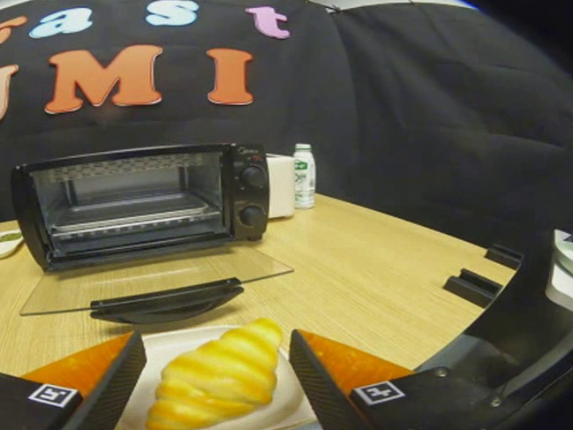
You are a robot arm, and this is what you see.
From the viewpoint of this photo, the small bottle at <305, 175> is 25 inches away.
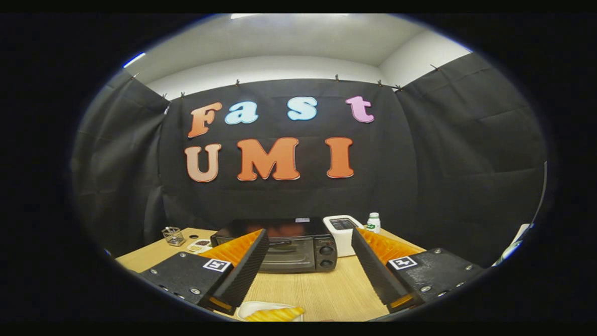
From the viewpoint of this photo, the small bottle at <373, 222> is 21 inches away.
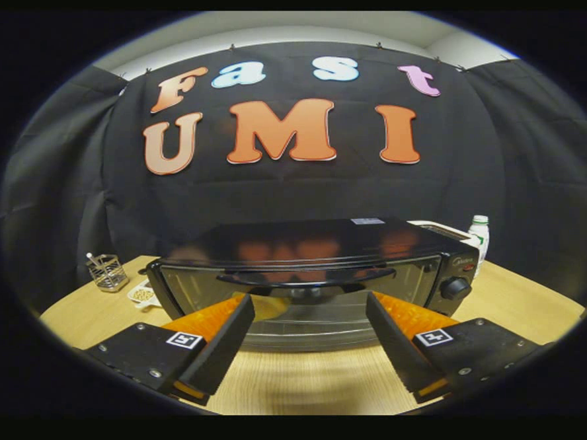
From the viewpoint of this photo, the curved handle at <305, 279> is 6 inches away.
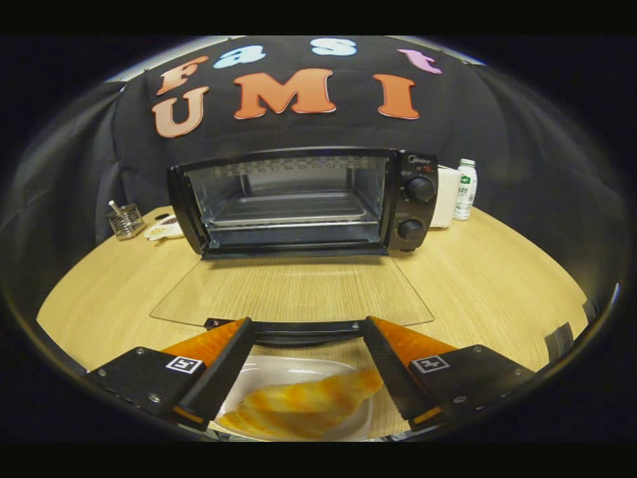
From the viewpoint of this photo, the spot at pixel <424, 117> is 24 inches away.
